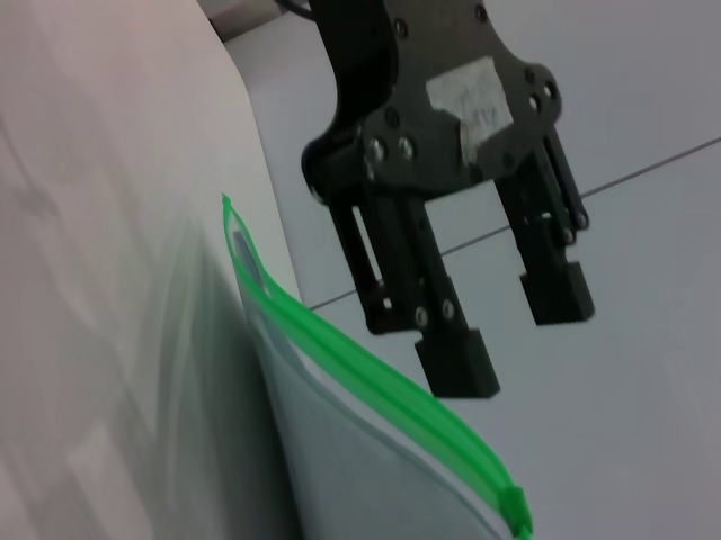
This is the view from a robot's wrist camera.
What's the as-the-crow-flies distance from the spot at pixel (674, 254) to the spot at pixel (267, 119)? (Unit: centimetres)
40.3
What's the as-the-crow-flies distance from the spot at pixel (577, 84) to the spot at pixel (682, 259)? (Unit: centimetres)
18.3
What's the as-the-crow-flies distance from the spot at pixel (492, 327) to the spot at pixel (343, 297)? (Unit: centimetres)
13.1
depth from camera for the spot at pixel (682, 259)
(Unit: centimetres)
51.5
